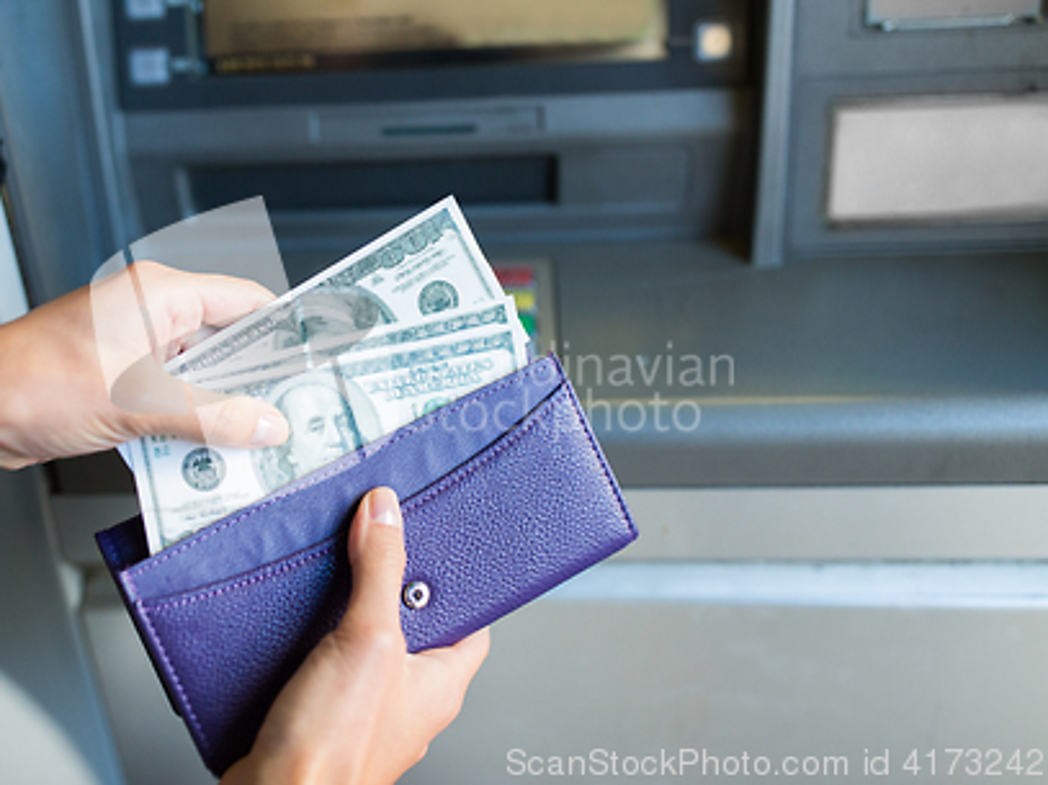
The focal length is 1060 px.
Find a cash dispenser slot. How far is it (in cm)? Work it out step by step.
Location: (377, 184)
Opposite edges: (191, 189), (557, 181)
Apparent span = sqrt((557 - 191)^2 + (189 - 181)^2) = 366 px
Real span ≈ 20.8 cm
Distance from the camera = focal length * real span / apparent span = 1060 * 20.8 / 366 = 60.2 cm
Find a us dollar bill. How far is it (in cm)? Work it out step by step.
Location: (315, 425)
Opposite edges: (140, 498), (511, 333)
Apparent span = sqrt((511 - 140)^2 + (498 - 333)^2) = 406 px
Real span ≈ 15.4 cm
Distance from the camera = focal length * real span / apparent span = 1060 * 15.4 / 406 = 40.2 cm
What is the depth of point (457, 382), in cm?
41.0
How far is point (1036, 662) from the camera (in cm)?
49.6
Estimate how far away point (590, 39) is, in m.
0.57
